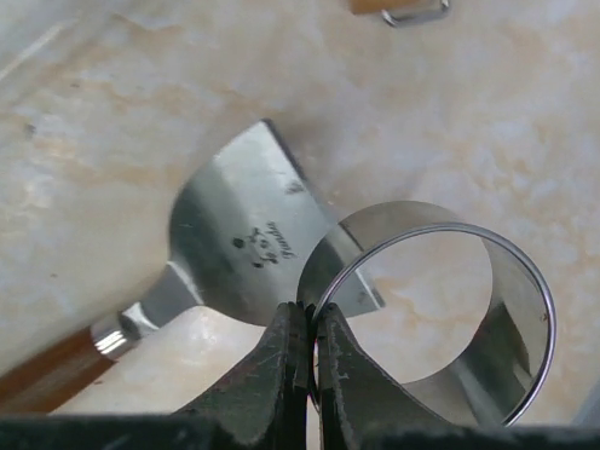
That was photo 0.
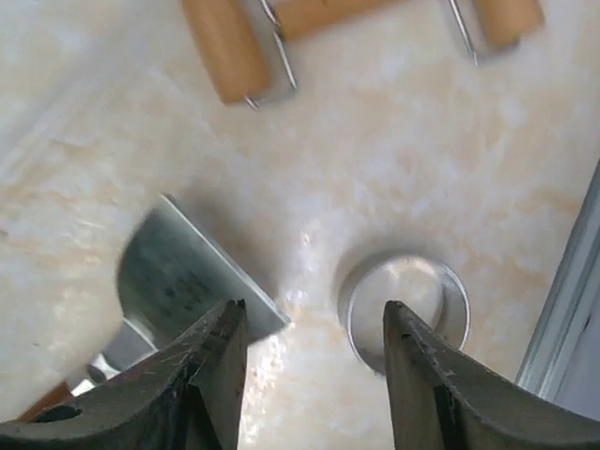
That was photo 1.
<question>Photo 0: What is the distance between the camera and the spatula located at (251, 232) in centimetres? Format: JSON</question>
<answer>{"value_cm": 21.8}</answer>
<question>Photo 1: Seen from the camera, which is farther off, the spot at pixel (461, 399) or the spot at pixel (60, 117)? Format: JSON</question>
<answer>{"value": "spot at pixel (60, 117)"}</answer>
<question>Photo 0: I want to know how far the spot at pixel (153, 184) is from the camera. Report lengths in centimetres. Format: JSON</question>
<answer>{"value_cm": 22.7}</answer>
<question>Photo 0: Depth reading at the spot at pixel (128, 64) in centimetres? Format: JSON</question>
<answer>{"value_cm": 21.4}</answer>
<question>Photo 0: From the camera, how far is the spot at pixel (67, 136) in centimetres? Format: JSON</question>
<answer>{"value_cm": 21.8}</answer>
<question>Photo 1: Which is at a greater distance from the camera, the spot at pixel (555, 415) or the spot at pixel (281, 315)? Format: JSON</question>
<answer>{"value": "spot at pixel (281, 315)"}</answer>
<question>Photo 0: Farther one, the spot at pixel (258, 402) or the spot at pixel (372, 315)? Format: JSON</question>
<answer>{"value": "spot at pixel (372, 315)"}</answer>
